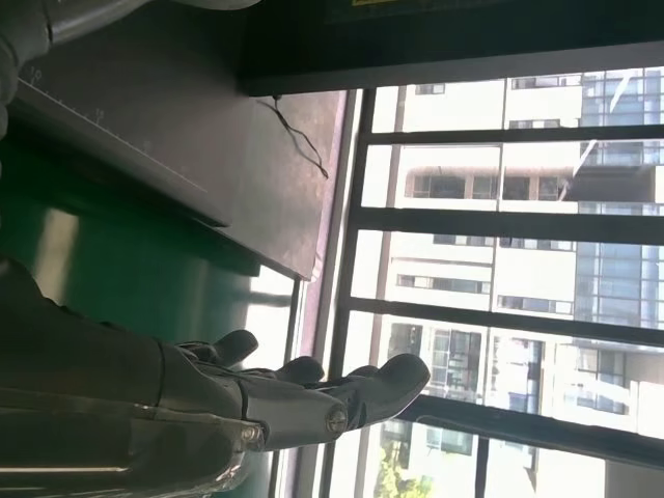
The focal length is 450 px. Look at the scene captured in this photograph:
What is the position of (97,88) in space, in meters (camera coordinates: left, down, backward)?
(0.159, -0.108, -0.292)

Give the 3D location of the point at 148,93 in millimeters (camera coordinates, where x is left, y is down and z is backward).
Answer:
(142, -120, -339)

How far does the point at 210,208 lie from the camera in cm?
43.3

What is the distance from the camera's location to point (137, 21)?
1.058 feet

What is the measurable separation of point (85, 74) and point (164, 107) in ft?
0.257

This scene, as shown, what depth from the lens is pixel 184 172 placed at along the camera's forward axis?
38.9 centimetres

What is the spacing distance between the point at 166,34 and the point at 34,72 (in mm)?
131

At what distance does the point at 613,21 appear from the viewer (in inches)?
14.10

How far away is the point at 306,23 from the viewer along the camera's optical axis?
0.444 meters

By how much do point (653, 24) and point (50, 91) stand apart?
42.6 cm

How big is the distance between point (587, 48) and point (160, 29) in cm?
33.7

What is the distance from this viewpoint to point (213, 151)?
428 mm

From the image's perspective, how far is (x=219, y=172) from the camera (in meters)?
0.442

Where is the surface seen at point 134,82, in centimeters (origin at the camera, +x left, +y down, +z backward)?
(14.7, -12.4, -32.4)

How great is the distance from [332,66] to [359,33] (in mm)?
39

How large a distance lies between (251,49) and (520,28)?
9.96 inches

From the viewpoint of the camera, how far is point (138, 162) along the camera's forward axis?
0.335 m

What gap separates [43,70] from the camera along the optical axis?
10.00 inches
